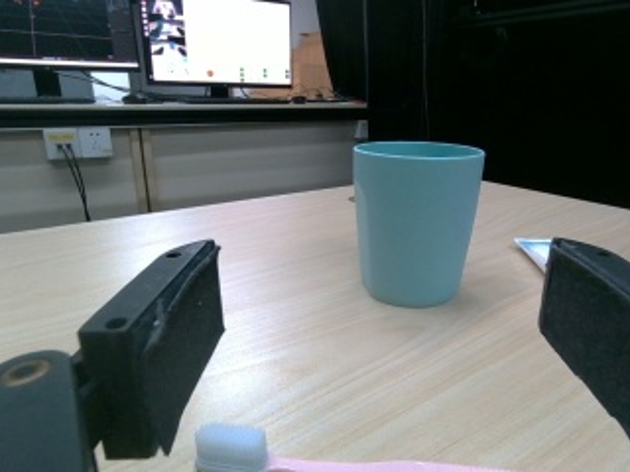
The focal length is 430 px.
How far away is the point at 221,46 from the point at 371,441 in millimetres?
1804

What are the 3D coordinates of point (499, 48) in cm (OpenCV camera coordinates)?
(60.6, -61.9, 136.4)

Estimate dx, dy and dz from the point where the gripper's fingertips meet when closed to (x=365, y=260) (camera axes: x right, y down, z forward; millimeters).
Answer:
(18, 9, 181)

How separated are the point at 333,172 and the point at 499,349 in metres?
1.673

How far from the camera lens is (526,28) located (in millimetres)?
1271

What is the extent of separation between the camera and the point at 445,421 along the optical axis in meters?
0.183

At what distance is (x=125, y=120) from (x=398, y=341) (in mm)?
1080

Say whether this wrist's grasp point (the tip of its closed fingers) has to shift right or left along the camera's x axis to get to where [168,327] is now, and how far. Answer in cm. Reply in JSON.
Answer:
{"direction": "left", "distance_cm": 4.1}

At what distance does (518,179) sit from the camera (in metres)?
1.374

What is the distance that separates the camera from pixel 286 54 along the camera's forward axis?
1846 millimetres

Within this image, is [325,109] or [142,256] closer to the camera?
[142,256]

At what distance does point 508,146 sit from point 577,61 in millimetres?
317

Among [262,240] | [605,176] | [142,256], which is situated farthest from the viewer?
[605,176]

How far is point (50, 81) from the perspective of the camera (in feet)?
5.234

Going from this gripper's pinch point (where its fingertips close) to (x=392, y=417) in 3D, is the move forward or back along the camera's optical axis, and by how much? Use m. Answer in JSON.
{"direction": "forward", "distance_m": 0.074}

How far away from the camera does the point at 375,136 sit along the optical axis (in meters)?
1.491

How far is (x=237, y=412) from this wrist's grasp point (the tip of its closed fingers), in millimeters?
119

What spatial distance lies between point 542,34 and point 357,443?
142.3cm

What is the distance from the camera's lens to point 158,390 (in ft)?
0.230

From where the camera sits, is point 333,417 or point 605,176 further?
point 605,176

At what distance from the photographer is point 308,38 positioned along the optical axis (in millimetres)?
2373

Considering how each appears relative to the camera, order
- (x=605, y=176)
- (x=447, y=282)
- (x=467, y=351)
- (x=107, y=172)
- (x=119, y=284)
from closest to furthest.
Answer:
(x=467, y=351) < (x=447, y=282) < (x=119, y=284) < (x=605, y=176) < (x=107, y=172)

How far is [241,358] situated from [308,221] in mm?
262

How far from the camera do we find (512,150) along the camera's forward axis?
1.373m

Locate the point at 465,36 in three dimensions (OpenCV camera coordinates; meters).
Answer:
(0.534, -0.708, 1.476)

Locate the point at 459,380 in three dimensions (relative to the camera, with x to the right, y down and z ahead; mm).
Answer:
(73, 73, 209)

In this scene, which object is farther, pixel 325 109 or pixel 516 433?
pixel 325 109
